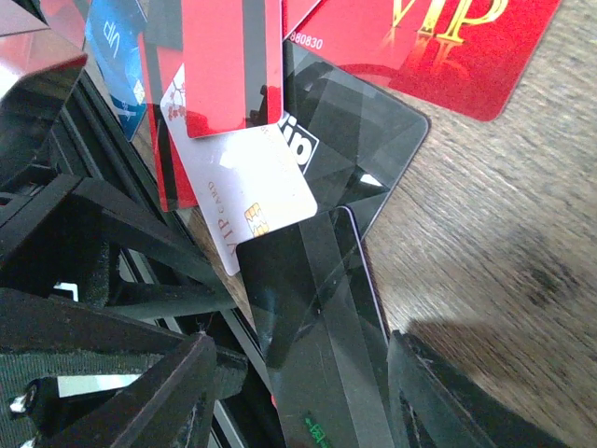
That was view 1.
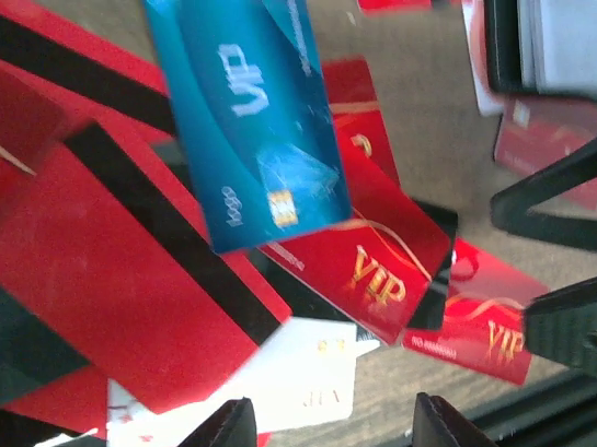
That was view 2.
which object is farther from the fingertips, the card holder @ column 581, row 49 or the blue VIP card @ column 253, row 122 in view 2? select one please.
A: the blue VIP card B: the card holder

B

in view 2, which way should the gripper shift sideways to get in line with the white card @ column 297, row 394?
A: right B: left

B

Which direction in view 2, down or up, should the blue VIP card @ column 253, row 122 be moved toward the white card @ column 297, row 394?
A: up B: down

B

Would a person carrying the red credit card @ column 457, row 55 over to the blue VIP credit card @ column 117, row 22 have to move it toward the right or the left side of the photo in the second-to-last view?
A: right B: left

B

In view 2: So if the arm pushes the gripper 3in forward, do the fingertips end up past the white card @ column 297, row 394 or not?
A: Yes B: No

A

